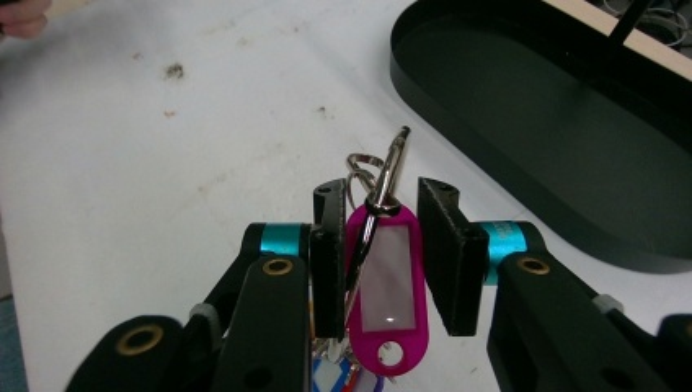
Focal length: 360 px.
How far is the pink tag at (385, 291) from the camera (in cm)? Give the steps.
True span: about 1.8 cm
Edges: (359, 294), (424, 289)
Span in pixels = sqrt((424 - 359)^2 + (294 - 289)^2) = 65 px
Depth = focal length * true span / span in pixels = 360 * 1.8 / 65 = 10.0 cm
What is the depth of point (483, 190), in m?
0.260
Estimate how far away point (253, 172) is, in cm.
27.9
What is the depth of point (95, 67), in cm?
35.2
